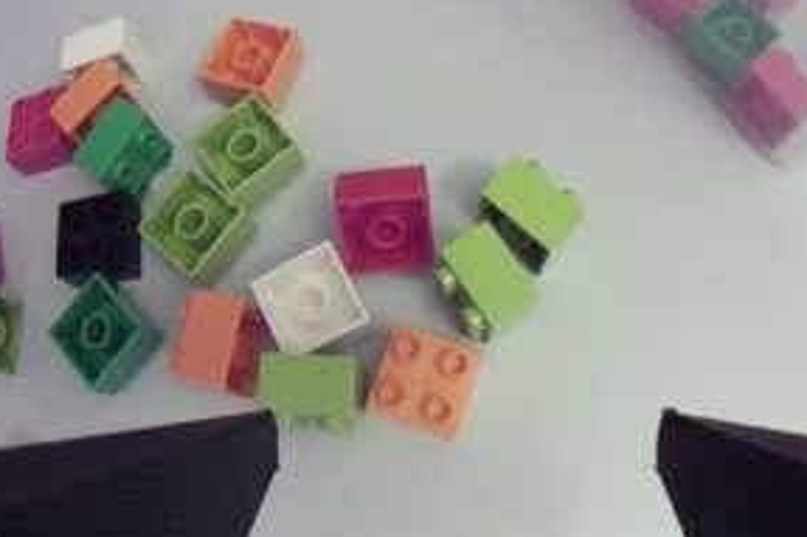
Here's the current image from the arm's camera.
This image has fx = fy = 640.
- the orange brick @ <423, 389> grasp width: 3.0 centimetres.
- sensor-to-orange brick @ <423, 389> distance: 20.7 centimetres.
